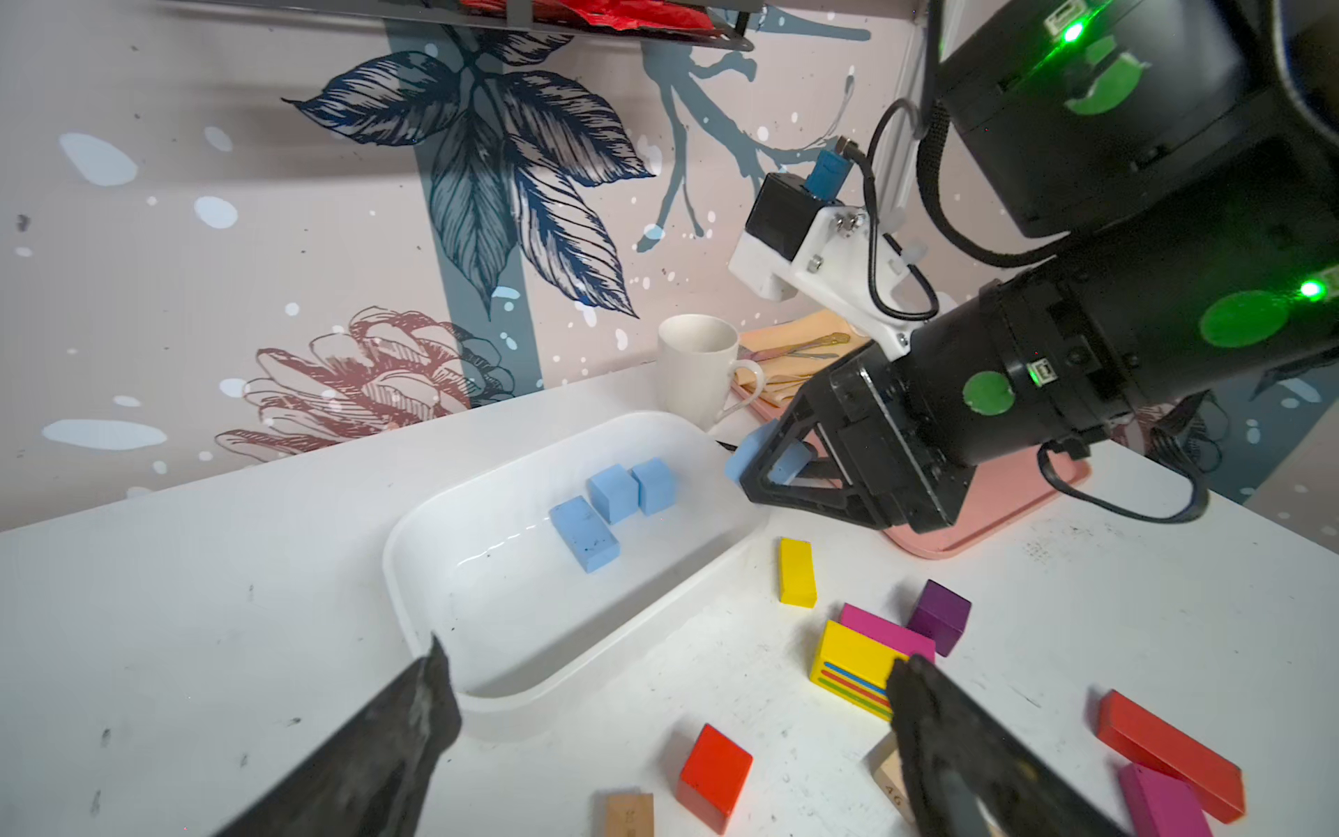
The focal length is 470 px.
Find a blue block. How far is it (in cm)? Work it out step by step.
Position in the image: (579, 524)
Opposite edges: (564, 502), (606, 564)
Size in the image = sqrt((606 - 564)^2 + (564 - 502)^2) = 75 px
True size: about 6.1 cm
Depth = focal length * true size / size in the image = 470 * 6.1 / 75 = 38.2 cm
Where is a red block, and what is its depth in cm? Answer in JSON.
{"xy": [718, 765], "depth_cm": 24.2}
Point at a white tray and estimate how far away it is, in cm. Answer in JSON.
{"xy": [541, 629], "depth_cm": 32.3}
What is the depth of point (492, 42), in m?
0.417
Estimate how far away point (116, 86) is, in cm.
31.6
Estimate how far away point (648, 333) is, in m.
0.647
